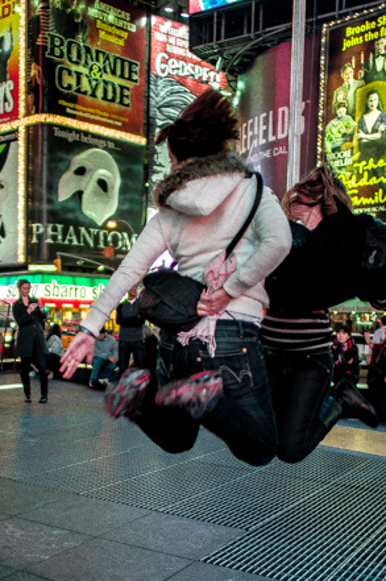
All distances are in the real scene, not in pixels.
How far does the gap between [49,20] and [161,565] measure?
37.3 m

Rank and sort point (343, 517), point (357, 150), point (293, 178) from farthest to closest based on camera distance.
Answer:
point (357, 150) → point (293, 178) → point (343, 517)

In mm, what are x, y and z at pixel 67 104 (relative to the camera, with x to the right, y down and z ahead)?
(-7242, -10698, 36649)

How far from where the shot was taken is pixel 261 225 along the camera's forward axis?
241 centimetres

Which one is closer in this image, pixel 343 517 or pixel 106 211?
pixel 343 517

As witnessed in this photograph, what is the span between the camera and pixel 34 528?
14.3ft

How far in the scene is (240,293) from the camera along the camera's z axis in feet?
7.82

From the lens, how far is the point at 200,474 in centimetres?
609

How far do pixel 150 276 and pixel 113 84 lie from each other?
39026mm

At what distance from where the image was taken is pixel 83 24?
37667mm

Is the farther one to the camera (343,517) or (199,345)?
(343,517)

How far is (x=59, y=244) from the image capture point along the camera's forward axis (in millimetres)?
36852

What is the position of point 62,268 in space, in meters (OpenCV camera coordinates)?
(-7.78, -1.32, 37.31)

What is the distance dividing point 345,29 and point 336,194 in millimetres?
26558

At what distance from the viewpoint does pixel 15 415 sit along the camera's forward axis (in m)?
9.33

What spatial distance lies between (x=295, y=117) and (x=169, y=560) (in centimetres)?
612

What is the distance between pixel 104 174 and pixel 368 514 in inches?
1404

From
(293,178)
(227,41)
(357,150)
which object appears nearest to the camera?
(293,178)

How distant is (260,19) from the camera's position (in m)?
31.5

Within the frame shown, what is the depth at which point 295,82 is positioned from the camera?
793 cm

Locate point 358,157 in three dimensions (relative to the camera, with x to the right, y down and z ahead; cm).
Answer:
(674, -539, 2621)

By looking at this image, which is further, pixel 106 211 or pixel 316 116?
pixel 106 211

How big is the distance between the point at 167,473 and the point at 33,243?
31.9 m
